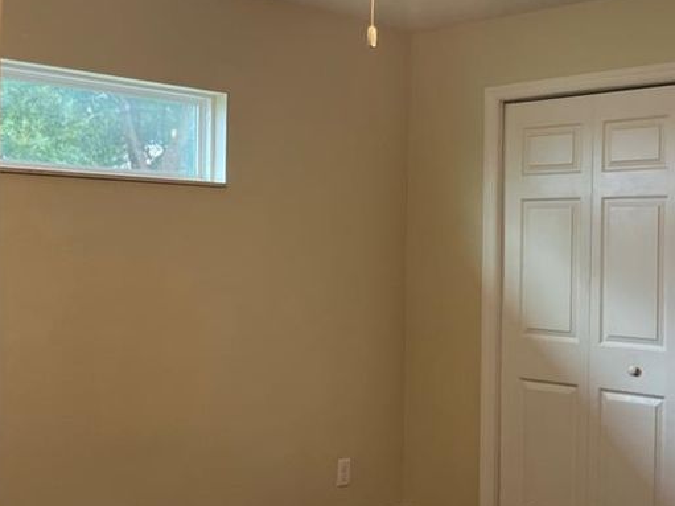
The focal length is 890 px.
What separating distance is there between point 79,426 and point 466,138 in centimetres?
203

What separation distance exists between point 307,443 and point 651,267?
1613mm

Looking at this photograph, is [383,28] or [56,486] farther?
[383,28]

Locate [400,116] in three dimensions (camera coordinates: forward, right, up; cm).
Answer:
(420, 30, 65)

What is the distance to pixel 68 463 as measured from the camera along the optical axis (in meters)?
3.13

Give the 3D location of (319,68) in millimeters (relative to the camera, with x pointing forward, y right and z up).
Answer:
(3865, -78, 803)

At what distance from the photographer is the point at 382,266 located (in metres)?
4.13

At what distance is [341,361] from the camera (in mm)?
3969

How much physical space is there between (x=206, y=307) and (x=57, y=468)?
2.59ft

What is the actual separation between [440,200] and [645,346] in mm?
1162

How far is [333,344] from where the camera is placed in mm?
3942

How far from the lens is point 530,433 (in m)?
3.79

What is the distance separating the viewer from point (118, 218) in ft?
10.6

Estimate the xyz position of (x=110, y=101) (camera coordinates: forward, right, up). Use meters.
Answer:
(3.28, -0.82, 0.55)

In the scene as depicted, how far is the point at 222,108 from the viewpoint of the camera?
355 centimetres

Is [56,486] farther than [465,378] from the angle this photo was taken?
No

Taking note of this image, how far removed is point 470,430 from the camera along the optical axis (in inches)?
157

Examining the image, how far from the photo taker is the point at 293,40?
3.77 meters

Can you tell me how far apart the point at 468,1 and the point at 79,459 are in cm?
230

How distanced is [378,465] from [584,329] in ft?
3.88
